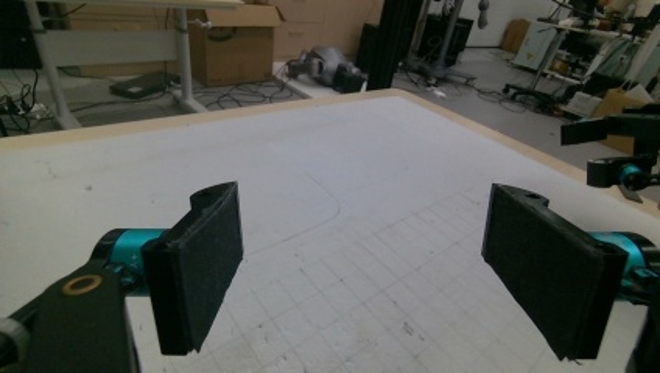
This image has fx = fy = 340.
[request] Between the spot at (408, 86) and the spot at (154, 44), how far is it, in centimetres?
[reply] 209.9
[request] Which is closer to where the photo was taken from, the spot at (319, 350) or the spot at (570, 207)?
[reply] spot at (319, 350)
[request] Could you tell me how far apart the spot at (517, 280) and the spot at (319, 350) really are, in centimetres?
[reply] 15.0
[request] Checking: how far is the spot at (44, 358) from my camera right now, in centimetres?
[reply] 4.6
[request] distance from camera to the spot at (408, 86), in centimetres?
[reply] 304.4
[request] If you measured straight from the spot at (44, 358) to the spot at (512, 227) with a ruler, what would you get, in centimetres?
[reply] 9.6
